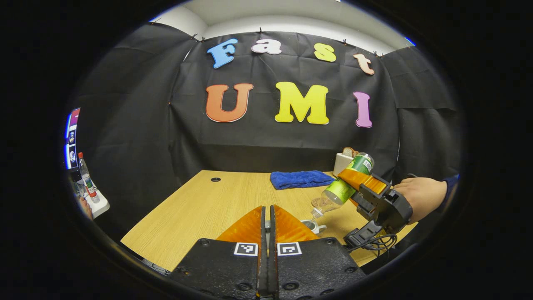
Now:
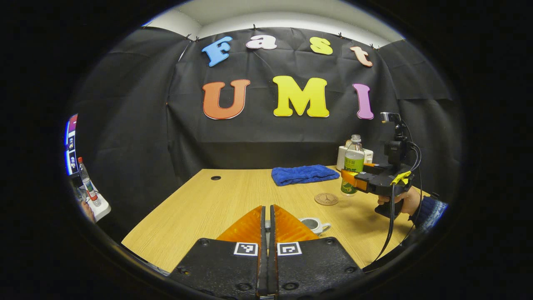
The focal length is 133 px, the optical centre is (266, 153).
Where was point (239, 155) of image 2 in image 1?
[239, 158]
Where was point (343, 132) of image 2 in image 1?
[341, 140]
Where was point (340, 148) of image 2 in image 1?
[338, 155]
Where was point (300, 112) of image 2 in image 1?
[300, 119]
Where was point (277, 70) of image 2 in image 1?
[281, 76]
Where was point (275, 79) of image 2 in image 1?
[277, 85]
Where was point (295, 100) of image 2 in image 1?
[297, 106]
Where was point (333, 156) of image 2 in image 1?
[330, 163]
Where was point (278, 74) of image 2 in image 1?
[281, 80]
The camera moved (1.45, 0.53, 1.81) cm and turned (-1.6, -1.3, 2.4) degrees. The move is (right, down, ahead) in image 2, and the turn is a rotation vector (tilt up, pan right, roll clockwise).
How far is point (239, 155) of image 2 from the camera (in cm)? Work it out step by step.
Same point in image 1: (239, 158)
Lens distortion: small
With the camera's turn undone = (239, 158) rotated by (1.6, 1.3, -2.4) degrees = (242, 155)
Disparity in x = 242 - 239 = 3 px, too small to triangulate
Depth ≈ 75.2 cm
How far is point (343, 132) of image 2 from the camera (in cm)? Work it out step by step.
Same point in image 1: (341, 140)
Lens distortion: too large to triangulate
Depth ≈ 71.0 cm
